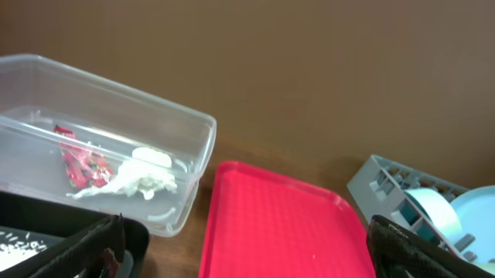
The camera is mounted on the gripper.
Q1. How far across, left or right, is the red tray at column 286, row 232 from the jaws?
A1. For the red tray at column 286, row 232: 0.063 metres to the right.

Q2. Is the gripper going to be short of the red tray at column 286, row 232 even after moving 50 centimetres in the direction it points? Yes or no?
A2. no

